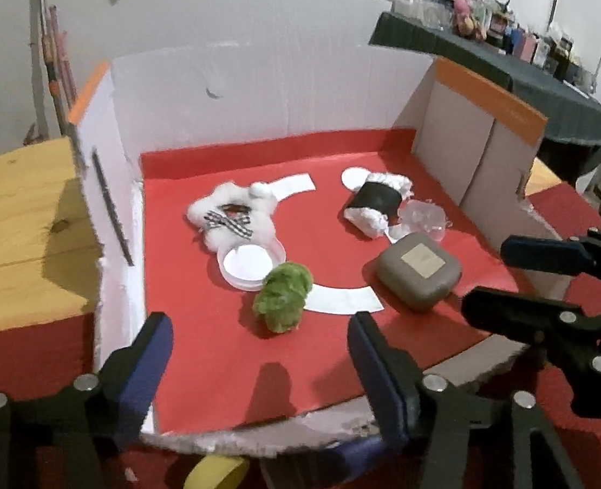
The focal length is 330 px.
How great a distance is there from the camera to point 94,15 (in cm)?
74.0

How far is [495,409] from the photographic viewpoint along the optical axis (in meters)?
0.070

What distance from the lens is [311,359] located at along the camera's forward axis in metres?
0.165

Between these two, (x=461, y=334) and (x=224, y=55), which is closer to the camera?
(x=461, y=334)

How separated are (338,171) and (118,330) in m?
0.218

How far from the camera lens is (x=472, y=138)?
9.61 inches

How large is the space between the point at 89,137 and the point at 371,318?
140 millimetres

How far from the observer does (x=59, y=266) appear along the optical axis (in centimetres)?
18.9

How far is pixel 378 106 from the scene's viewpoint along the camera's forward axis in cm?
27.6

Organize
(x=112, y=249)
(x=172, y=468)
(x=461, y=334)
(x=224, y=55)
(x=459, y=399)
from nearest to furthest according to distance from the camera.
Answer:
(x=459, y=399) → (x=172, y=468) → (x=112, y=249) → (x=461, y=334) → (x=224, y=55)

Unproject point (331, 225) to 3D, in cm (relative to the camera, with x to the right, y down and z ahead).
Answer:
(2.2, -1.3, 24.0)

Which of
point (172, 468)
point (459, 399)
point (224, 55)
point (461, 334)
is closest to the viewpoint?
point (459, 399)

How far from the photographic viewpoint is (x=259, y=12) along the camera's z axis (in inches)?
37.55

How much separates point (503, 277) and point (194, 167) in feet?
0.833

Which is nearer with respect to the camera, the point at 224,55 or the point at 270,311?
the point at 270,311

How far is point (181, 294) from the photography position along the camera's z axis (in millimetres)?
183

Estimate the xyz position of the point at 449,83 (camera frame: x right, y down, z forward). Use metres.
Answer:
(0.136, -0.138, 0.247)

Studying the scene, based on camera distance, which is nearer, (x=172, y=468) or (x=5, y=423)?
(x=5, y=423)

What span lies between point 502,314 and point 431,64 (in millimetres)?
239

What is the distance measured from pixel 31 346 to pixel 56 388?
0.035m

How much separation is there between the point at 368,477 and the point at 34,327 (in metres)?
0.208

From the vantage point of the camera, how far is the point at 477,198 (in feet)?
0.833

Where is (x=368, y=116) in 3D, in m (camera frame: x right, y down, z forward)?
(0.064, -0.114, 0.280)
